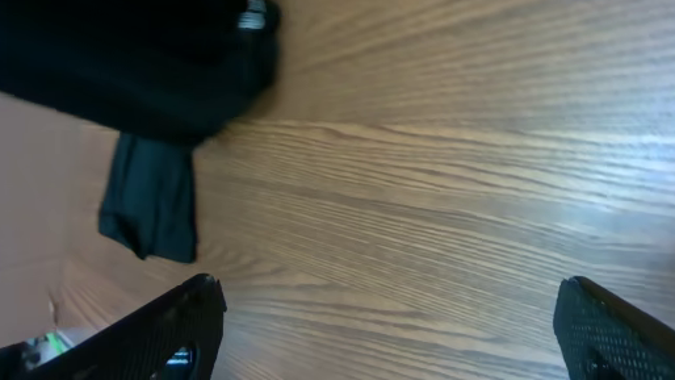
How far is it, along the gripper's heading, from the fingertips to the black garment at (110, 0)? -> Approx. 13.0 in.
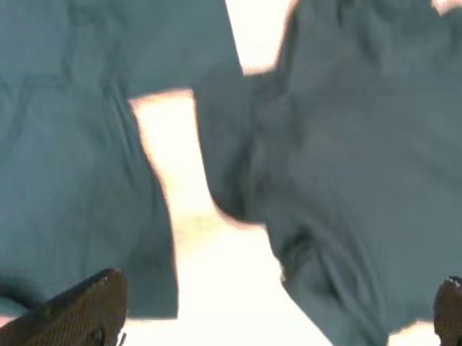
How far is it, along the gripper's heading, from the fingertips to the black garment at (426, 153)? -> Approx. 13.2 in.
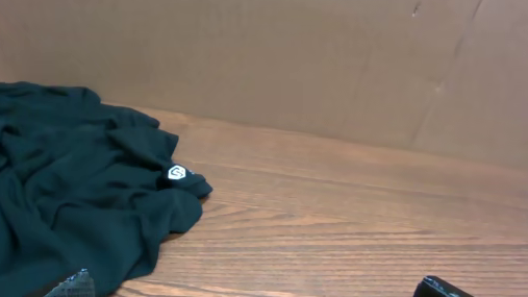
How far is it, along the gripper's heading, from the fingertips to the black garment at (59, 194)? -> Approx. 8.0 in.
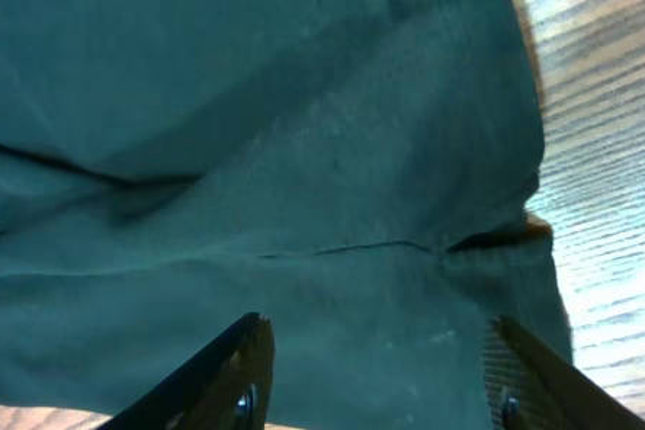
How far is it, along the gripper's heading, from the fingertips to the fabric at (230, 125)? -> Approx. 4.6 in.
